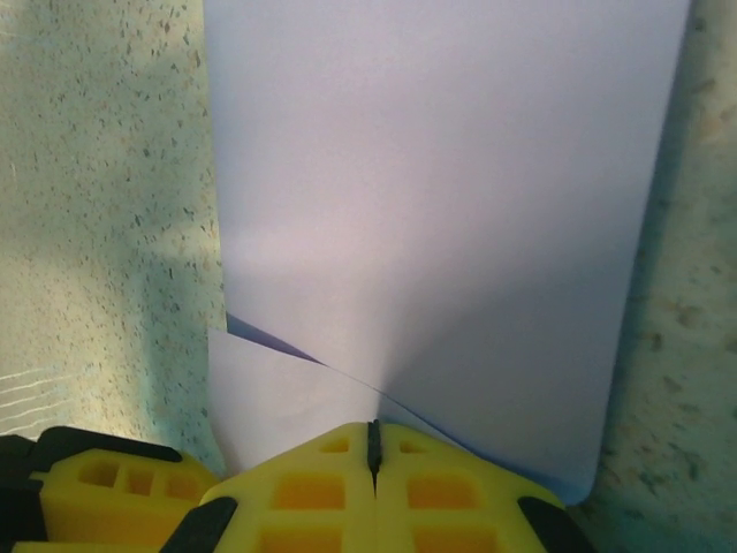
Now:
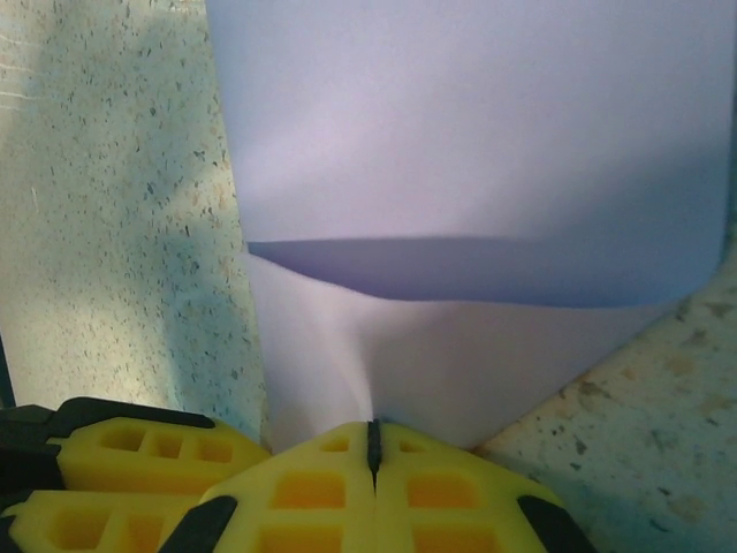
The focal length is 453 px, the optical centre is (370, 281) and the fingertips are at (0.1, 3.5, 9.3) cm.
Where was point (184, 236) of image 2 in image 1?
[167, 277]
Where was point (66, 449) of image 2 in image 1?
[47, 485]
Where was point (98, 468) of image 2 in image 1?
[76, 505]
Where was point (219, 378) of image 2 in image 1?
[190, 410]
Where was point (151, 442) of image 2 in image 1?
[125, 478]
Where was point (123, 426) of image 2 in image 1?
[99, 459]
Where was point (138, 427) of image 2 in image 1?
[113, 461]
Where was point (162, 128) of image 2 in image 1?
[155, 172]
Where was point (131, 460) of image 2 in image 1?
[107, 496]
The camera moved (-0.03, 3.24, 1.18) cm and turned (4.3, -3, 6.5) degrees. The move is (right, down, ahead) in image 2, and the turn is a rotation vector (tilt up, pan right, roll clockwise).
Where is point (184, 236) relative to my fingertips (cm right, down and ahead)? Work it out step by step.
Same point in image 1: (167, 277)
Lens distortion: small
With the camera's turn undone = (167, 277) rotated by (-4.3, 3, -6.5) degrees = (197, 332)
Disparity in y = 332 - 236 = 96 px
Pixels from centre = 332 - 281 = 51 px
Depth = (focal length × move down - pixels from centre × move ahead) / disparity = (453 × 3.24 - 51 × 1.18) / 96 = (1467.72 - 60.18) / 96 = 1407.54 / 96 = 14.7 cm
Right of the camera = (x - centre x) × depth / focal length = (184 - 370) × 14.7 / 453 = -6.0 cm
Down from the camera = (y - centre y) × depth / focal length = (236 - 281) × 14.7 / 453 = -1.5 cm
From the fingertips = (right, down, depth) - fingertips = (-6.0, -1.5, 14.7) - (0.1, 3.5, 9.3) = (-6.1, -5.0, 5.4) cm
Between the fingers? no
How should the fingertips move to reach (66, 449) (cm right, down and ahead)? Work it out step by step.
Same point in image 1: (47, 485)
Lens distortion: small
With the camera's turn undone = (47, 485) rotated by (-4.3, 3, -6.5) degrees = (96, 554)
Disparity in y = 554 - 449 = 105 px
Pixels from centre = 554 - 281 = 273 px
Depth = (focal length × move down - pixels from centre × move ahead) / disparity = (453 × 3.24 - 273 × 1.18) / 105 = (1467.72 - 322.14) / 105 = 1145.58 / 105 = 10.9 cm
Right of the camera ≈ -7.4 cm
Down from the camera ≈ 4.2 cm
From the fingertips = (right, down, depth) - fingertips = (-7.4, 4.2, 10.9) - (0.1, 3.5, 9.3) = (-7.5, 0.7, 1.6) cm
Between the fingers? no
